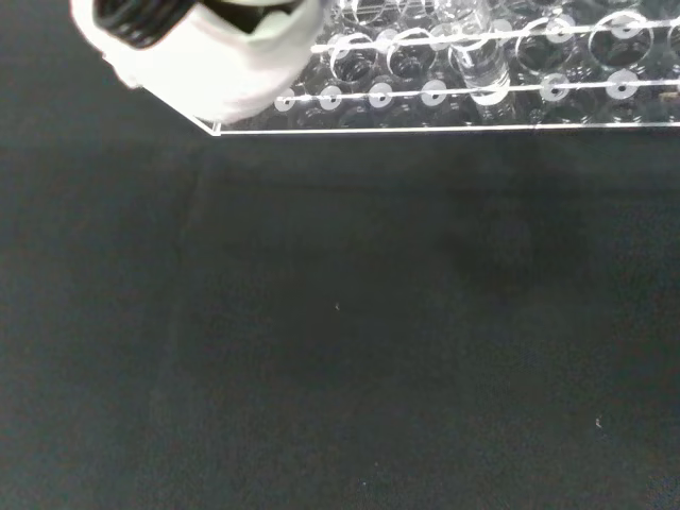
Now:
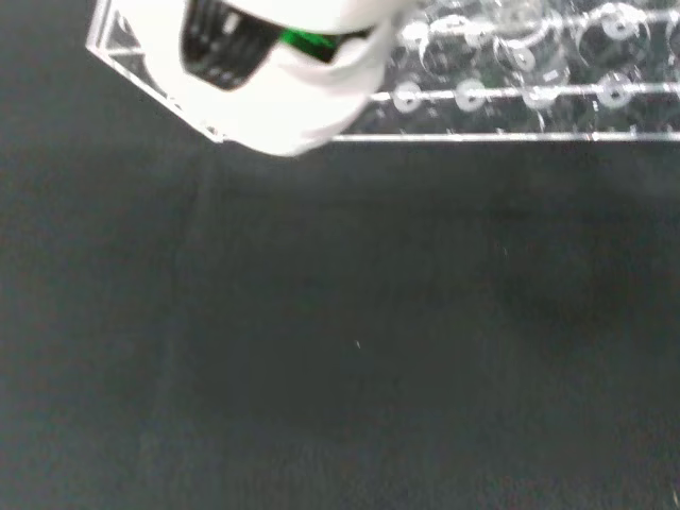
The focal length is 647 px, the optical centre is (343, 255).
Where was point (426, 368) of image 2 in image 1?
[395, 324]
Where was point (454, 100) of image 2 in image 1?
[419, 97]
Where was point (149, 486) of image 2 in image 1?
[158, 432]
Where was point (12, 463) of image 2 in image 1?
[35, 420]
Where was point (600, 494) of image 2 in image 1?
[537, 421]
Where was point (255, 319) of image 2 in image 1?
[250, 288]
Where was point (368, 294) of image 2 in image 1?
[346, 264]
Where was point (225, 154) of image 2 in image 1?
[223, 148]
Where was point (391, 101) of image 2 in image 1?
[367, 99]
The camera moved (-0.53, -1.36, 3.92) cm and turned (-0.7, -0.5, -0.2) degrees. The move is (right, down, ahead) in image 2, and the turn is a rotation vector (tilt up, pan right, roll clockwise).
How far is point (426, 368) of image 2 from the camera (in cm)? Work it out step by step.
In image 1: (395, 324)
Lens distortion: small
Without the rotation = (395, 324) rotated by (0.7, 0.5, 0.2) degrees = (400, 316)
Disparity in y = 316 - 368 = -52 px
Pixels from centre = 316 - 255 = 61 px
Depth = (focal length · move down - pixels from centre · move ahead) / disparity = (647 · (-1.36) - 61 · 3.92) / (-52) = (-879.92 - 239.12) / (-52) = -1119.04 / (-52) = 21.5 cm
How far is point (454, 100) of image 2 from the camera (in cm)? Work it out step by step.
In image 1: (419, 97)
Lens distortion: small
Without the rotation = (419, 97) rotated by (0.7, 0.5, 0.2) degrees = (426, 89)
Disparity in x = 426 - 454 = -28 px
Pixels from centre = 426 - 343 = 83 px
Depth = (focal length · move right - pixels from centre · move ahead) / disparity = (647 · (-0.53) - 83 · 3.92) / (-28) = (-342.91 - 325.36) / (-28) = -668.27 / (-28) = 23.9 cm
